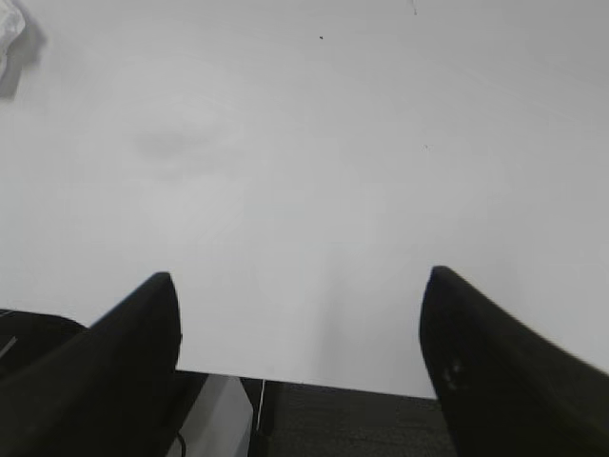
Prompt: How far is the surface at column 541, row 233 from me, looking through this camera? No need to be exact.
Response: 11 inches.

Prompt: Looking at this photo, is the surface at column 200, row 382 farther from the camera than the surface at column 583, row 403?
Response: Yep.

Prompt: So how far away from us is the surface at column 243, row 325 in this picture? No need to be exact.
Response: 11 inches.

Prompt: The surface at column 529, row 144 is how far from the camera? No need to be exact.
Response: 11 inches.

